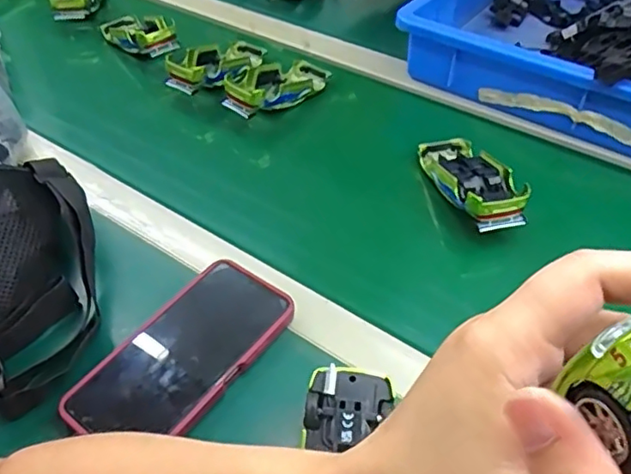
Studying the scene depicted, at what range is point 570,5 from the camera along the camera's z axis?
768 millimetres

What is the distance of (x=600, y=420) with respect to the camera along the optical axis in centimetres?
14.8

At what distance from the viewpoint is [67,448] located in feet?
0.942

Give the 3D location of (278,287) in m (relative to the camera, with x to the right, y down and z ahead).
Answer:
(-0.029, 0.039, 0.455)

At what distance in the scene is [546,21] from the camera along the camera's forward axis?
2.490 feet

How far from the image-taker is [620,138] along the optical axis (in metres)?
0.572

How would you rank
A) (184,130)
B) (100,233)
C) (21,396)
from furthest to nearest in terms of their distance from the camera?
(184,130) > (100,233) > (21,396)

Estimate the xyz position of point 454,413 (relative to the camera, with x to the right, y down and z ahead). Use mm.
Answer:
(41, 52, 176)

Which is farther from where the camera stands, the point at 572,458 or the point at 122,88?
the point at 122,88

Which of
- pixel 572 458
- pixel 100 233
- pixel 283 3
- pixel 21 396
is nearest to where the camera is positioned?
pixel 572 458

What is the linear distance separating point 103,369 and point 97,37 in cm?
56.4

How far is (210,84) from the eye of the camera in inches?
25.98

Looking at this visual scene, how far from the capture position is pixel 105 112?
70.6 centimetres

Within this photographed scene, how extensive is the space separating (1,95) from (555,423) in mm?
584

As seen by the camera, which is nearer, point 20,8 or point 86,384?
point 86,384

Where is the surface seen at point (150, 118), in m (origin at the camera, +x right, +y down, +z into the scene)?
(-0.197, -0.142, 0.695)

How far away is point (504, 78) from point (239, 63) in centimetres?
28.9

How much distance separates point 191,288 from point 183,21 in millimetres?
473

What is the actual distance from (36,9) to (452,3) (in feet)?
2.052

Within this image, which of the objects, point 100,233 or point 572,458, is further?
point 100,233

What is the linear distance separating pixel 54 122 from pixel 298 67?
0.966 feet

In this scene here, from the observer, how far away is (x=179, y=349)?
1.369 feet

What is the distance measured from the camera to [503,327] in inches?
7.10
